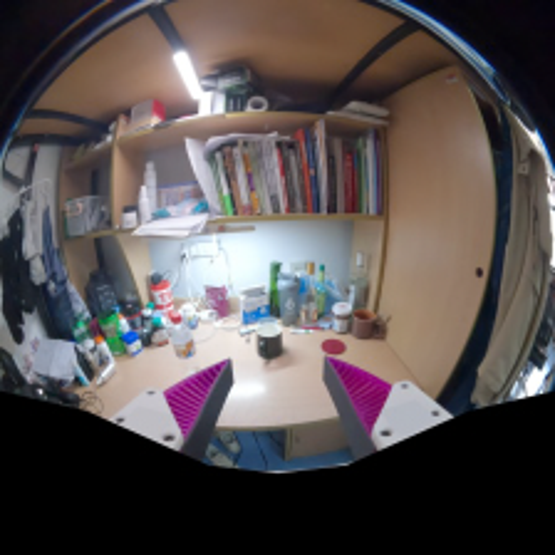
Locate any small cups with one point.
(268, 340)
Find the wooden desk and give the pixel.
(261, 377)
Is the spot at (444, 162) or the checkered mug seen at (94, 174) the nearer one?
Not in view
